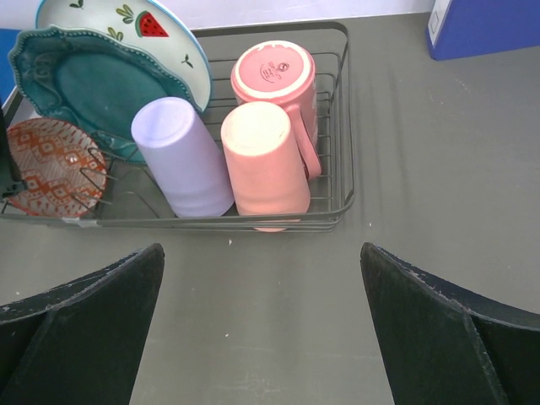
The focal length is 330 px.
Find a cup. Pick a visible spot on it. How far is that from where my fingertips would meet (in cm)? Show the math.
Where the fingertips would meet: at (261, 250), depth: about 14.9 cm
Cup: at (184, 159), depth: about 30.4 cm
Forward = object depth - fingertip depth = 30.4 - 14.9 = 15.5 cm
Right of the fingertips: about -7.5 cm
Down from the fingertips: about -6.2 cm
Straight-line distance = sqrt(forward^2 + right^2 + down^2) = sqrt(15.5^2 + (-7.5)^2 + (-6.2)^2) = 18.3 cm
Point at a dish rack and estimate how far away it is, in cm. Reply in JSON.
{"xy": [132, 202], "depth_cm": 44.7}
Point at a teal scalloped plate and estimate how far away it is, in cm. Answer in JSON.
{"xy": [83, 79], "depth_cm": 35.3}
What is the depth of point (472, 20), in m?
0.429
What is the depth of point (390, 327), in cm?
11.4
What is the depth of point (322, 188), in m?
0.419
